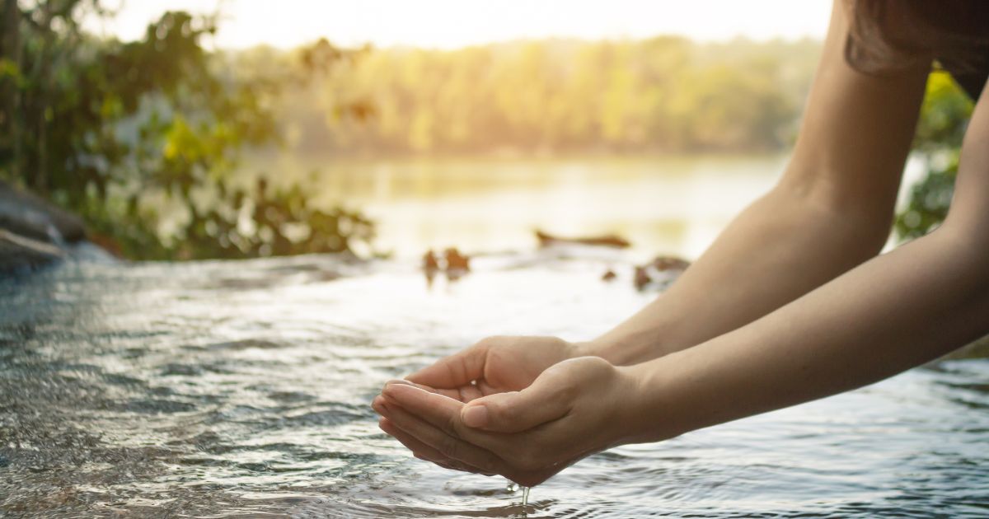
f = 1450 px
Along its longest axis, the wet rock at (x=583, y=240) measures 0.24 m.
